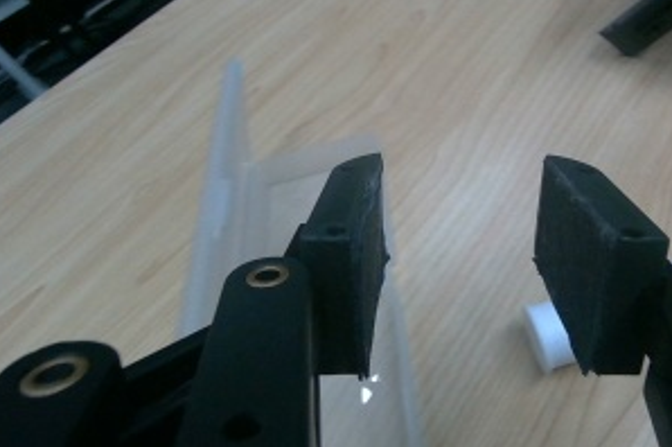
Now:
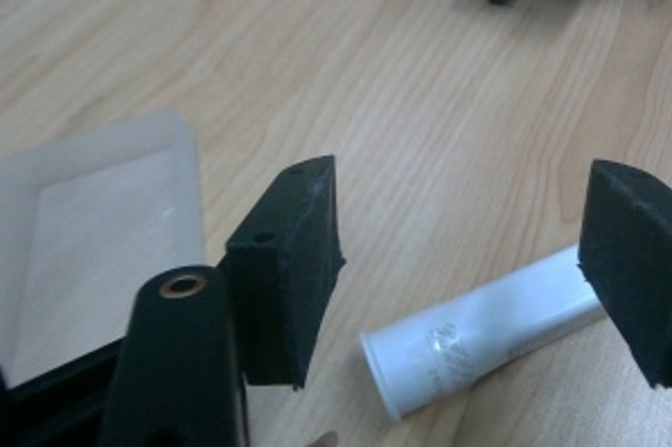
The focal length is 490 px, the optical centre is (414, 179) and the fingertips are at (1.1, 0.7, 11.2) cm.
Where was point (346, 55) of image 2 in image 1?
[499, 95]
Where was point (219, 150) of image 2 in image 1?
[400, 165]
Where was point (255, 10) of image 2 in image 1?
[423, 55]
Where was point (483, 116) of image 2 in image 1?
[616, 150]
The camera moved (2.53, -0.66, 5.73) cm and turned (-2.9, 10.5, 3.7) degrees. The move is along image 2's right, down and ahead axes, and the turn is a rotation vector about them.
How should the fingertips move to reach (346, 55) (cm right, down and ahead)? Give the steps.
Same point in image 1: (499, 95)
Lens distortion: small
Without the rotation = (499, 95) rotated by (2.9, -10.5, -3.7) degrees = (402, 68)
Parallax in x = 402 - 346 = 56 px
Pixels from centre = 402 - 414 = -12 px
Depth = (focal length × move right - pixels from centre × move ahead) / parallax = (490 × 2.53 - (-12) × 5.73) / 56 = (1239.7 - (-68.76)) / 56 = 1308.46 / 56 = 23.4 cm
Right of the camera = (x - centre x) × depth / focal length = (346 - 414) × 23.4 / 490 = -3.2 cm
Down from the camera = (y - centre y) × depth / focal length = (55 - 179) × 23.4 / 490 = -5.9 cm
From the fingertips = (right, down, depth) - fingertips = (-3.2, -5.9, 23.4) - (1.1, 0.7, 11.2) = (-4.3, -6.6, 12.2) cm
Would the fingertips close on that exact spot? no
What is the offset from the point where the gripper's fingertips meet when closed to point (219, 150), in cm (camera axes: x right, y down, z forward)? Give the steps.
Same point in image 1: (400, 165)
Lens distortion: small
Without the rotation = (400, 165) rotated by (2.9, -10.5, -3.7) degrees = (307, 143)
Parallax in x = 307 - 219 = 88 px
Pixels from centre = 307 - 414 = -107 px
Depth = (focal length × move right - pixels from centre × move ahead) / parallax = (490 × 2.53 - (-107) × 5.73) / 88 = (1239.7 - (-613.11)) / 88 = 1852.81 / 88 = 21.1 cm
Right of the camera = (x - centre x) × depth / focal length = (219 - 414) × 21.1 / 490 = -8.4 cm
Down from the camera = (y - centre y) × depth / focal length = (150 - 179) × 21.1 / 490 = -1.2 cm
From the fingertips = (right, down, depth) - fingertips = (-8.4, -1.2, 21.1) - (1.1, 0.7, 11.2) = (-9.5, -1.9, 9.9) cm
Would the fingertips close on that exact spot? no
